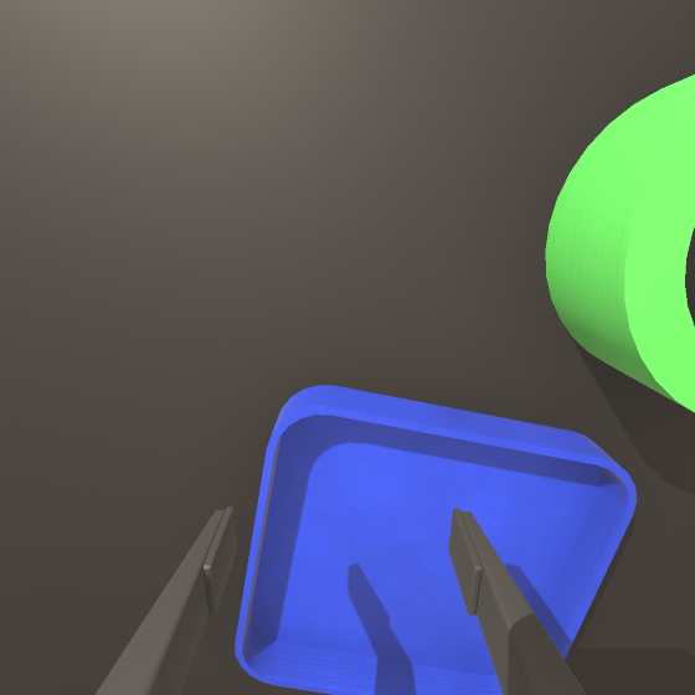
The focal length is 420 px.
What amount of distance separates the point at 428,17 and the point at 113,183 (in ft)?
0.40

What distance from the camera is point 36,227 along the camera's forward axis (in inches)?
6.16

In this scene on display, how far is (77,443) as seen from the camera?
0.18 m

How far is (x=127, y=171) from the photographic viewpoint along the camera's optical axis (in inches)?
5.93

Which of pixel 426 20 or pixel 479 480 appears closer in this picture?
pixel 426 20

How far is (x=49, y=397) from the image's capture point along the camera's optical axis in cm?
17.7

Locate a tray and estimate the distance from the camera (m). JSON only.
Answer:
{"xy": [387, 535], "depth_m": 0.191}

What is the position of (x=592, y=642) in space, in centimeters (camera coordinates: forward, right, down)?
(21.1, 12.4, 14.9)

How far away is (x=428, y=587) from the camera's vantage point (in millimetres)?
199

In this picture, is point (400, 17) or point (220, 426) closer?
point (400, 17)

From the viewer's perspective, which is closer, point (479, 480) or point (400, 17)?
point (400, 17)

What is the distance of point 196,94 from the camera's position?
143mm

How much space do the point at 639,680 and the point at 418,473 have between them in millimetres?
174

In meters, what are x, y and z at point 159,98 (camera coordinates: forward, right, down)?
(0.144, -0.064, -0.085)

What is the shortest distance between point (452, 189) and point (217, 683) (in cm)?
26.9

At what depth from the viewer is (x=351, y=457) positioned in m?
0.18

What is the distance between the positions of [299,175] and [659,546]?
227 mm

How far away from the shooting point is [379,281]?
160 mm
